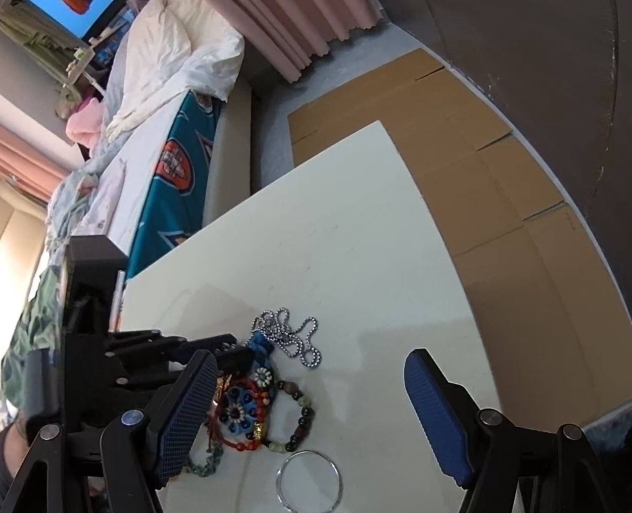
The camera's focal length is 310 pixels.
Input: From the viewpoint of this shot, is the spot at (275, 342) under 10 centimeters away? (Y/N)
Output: N.
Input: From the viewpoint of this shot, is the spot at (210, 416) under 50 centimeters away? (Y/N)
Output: Y.
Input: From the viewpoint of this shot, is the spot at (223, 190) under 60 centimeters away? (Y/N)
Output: N.
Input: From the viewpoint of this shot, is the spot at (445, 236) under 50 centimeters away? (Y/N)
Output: N.
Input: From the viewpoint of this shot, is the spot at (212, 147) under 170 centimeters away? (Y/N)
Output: Y.
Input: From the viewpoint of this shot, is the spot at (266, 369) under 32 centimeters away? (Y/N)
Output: Y.
